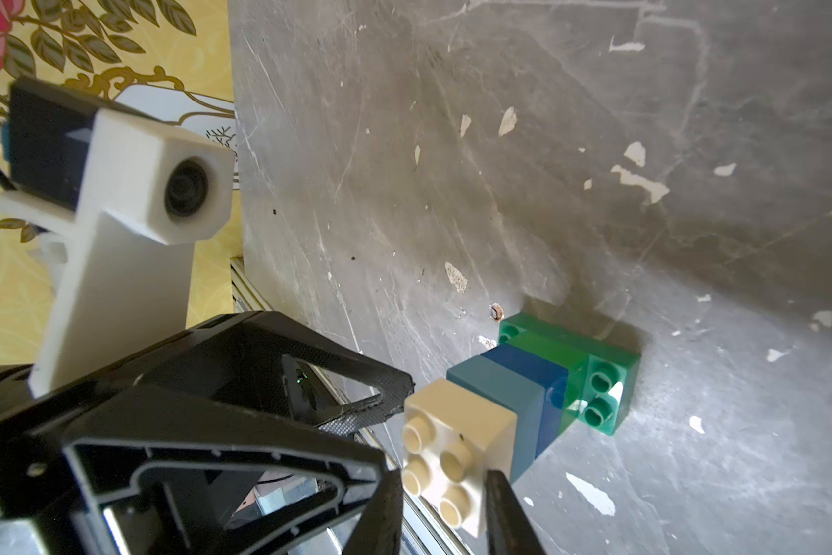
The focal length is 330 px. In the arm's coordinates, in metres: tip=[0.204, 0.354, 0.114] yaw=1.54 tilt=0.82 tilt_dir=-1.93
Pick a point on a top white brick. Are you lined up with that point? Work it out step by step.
Top white brick: at (458, 436)
Going straight down, the gripper lands at: (539, 412)
Error right in the picture ≈ -0.001 m
Error up in the picture ≈ 0.011 m (measured in the arm's xy plane; from this camera angle, the point appears below the landing spot)
Picture right, in the arm's axes = (cos(yaw), sin(yaw)) = (cos(1.54), sin(1.54)) = (0.031, 1.000)
Picture up, in the arm's axes = (-sin(yaw), cos(yaw)) = (-1.000, 0.031)
Move = error right × picture right + error up × picture up = -0.001 × (0.031, 1.000) + 0.011 × (-1.000, 0.031) = (-0.011, -0.001) m
Target = tip + move = (0.204, 0.354) + (-0.011, -0.001) = (0.193, 0.353) m
Distance to move = √((-0.011)² + (-0.001)²) = 0.011 m
Lined up (within 0.02 m)? 0.011 < 0.02, so yes
